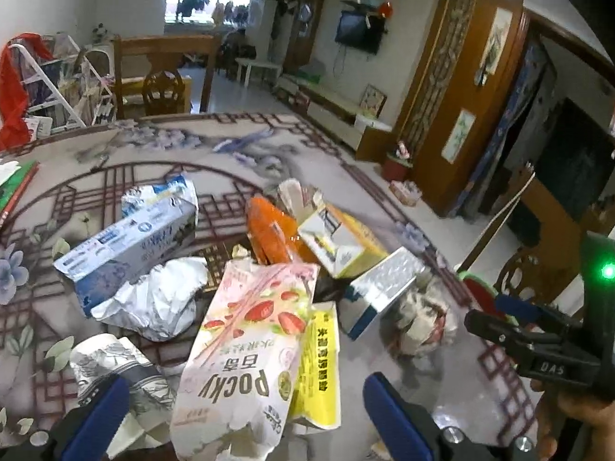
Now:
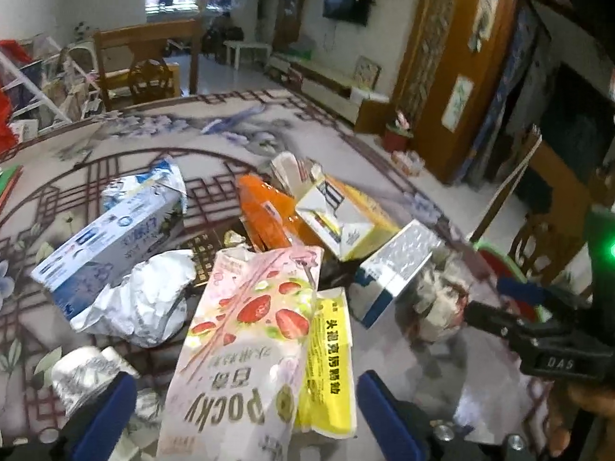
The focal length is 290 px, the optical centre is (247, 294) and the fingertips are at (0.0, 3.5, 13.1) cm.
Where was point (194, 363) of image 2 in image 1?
[206, 352]
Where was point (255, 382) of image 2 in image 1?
[261, 365]
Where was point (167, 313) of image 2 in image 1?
[180, 311]
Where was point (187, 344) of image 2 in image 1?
[200, 337]
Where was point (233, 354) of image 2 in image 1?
[242, 344]
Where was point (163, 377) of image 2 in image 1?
[171, 369]
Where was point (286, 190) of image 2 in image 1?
[289, 212]
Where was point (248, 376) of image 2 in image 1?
[256, 361]
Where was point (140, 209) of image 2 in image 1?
[158, 217]
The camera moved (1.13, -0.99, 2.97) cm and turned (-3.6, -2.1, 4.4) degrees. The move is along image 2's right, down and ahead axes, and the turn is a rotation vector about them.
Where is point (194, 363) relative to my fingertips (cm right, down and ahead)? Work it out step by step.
In image 1: (206, 352)
Lens distortion: small
With the camera's turn undone = (206, 352) rotated by (3.6, 2.1, -4.4) degrees = (221, 336)
Disparity in x = 221 - 194 = 27 px
Pixels from centre = 221 - 247 = -26 px
Depth = (focal length * move right - pixels from centre * move ahead) / disparity = (290 * 1.13 - (-26) * 2.97) / 27 = (327.7 - (-77.22)) / 27 = 404.92 / 27 = 15.0 cm
Right of the camera = (x - centre x) * depth / focal length = (194 - 247) * 15.0 / 290 = -2.7 cm
Down from the camera = (y - centre y) * depth / focal length = (363 - 294) * 15.0 / 290 = 3.6 cm
From the fingertips = (right, down, depth) - fingertips = (-2.7, 3.6, 15.0) - (0.0, 3.5, 13.1) = (-2.7, 0.1, 1.9) cm
If I closed now, would that point be between the fingertips? no
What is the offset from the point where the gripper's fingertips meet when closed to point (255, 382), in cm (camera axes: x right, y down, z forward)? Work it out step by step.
In image 1: (261, 365)
Lens distortion: small
With the camera's turn undone = (261, 365) rotated by (3.6, 2.1, -4.4) degrees = (276, 344)
Disparity in y = 344 - 382 = -38 px
Pixels from centre = 344 - 294 = 50 px
Depth = (focal length * move down - pixels from centre * move ahead) / disparity = (290 * (-0.99) - 50 * 2.97) / (-38) = (-287.1 - 148.5) / (-38) = -435.6 / (-38) = 11.5 cm
Right of the camera = (x - centre x) * depth / focal length = (255 - 247) * 11.5 / 290 = 0.3 cm
Down from the camera = (y - centre y) * depth / focal length = (382 - 294) * 11.5 / 290 = 3.5 cm
From the fingertips = (right, down, depth) - fingertips = (0.3, 3.5, 11.5) - (0.0, 3.5, 13.1) = (0.3, 0.0, -1.6) cm
If I closed now, would that point be between the fingertips? yes
